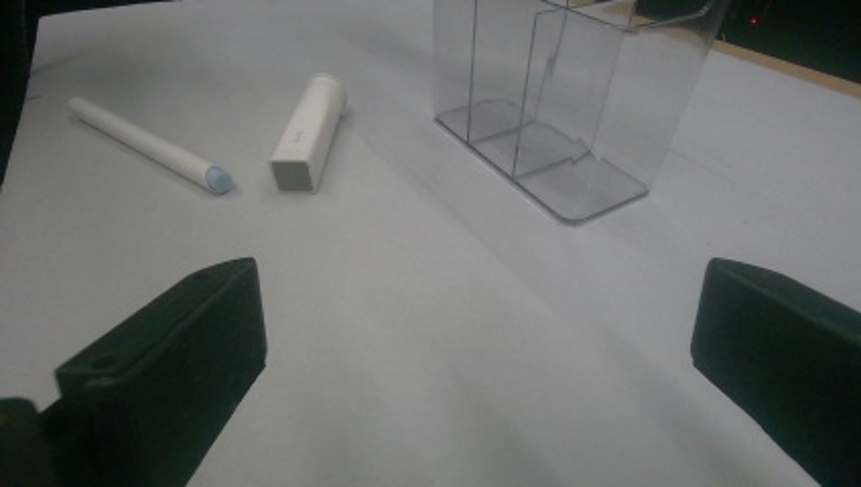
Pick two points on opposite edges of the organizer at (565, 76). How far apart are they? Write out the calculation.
Real size ≈ 13.6 cm
Edge pixels: (435, 111), (683, 111)
Size in pixels = 683 - 435 = 248 px
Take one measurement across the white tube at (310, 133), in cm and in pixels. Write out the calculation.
Real size ≈ 2.2 cm
Edge pixels: (287, 126), (330, 140)
Size in pixels = √((330 - 287)² + (140 - 126)²) = 45 px
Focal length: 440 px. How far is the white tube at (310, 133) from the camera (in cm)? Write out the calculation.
Distance = focal length · real size / size in pixels = 440 · 2.2 / 45 = 21.5 cm
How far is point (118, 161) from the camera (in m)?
0.238
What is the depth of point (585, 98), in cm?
16.6
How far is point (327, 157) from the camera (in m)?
0.244
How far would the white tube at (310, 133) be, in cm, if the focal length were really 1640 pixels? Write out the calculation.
Distance = focal length · real size / size in pixels = 1640 · 2.2 / 45 = 80.2 cm
